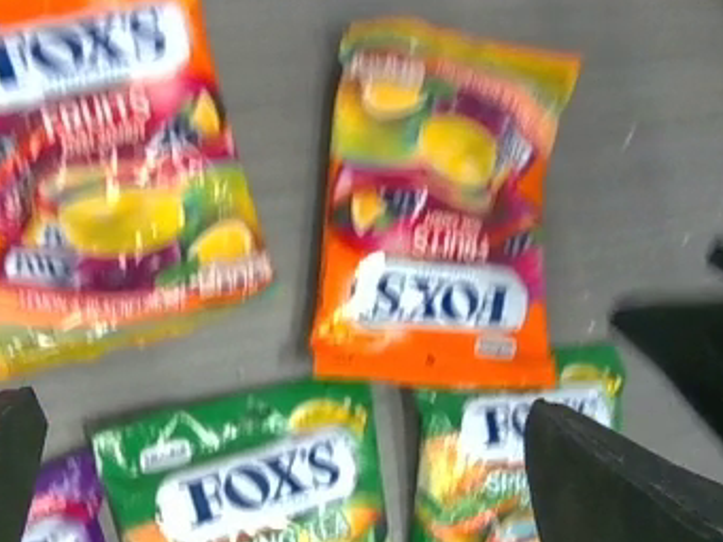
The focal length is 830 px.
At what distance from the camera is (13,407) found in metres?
0.131

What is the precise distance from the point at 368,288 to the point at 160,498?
13.6 centimetres

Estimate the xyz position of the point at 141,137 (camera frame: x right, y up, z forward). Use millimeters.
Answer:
(-94, 57, 352)

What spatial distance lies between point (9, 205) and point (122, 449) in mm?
114

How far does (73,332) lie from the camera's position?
0.336m

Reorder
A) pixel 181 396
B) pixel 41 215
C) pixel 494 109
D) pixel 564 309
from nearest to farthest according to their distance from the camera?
pixel 41 215
pixel 181 396
pixel 494 109
pixel 564 309

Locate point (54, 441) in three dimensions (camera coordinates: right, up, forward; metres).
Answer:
(-0.136, -0.075, 0.355)

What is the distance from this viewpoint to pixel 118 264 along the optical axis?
345mm

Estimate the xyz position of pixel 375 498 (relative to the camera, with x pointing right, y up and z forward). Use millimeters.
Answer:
(6, -110, 400)

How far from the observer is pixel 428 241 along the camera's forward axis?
408 millimetres

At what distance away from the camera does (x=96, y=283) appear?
341 millimetres

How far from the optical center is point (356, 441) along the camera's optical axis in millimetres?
402

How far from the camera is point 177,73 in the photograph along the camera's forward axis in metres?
0.360

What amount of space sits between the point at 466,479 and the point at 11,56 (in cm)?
28.4

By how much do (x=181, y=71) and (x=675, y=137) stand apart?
1.004 ft

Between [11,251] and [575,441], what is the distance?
272 millimetres

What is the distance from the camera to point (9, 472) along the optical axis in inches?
5.05

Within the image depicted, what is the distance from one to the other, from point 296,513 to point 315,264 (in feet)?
0.393

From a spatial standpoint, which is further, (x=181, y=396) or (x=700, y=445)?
(x=700, y=445)

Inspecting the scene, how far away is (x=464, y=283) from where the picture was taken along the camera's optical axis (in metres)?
0.418

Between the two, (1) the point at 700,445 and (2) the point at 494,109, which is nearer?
(2) the point at 494,109

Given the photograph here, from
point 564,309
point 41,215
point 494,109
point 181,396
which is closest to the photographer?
point 41,215

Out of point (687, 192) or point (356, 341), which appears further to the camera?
point (687, 192)
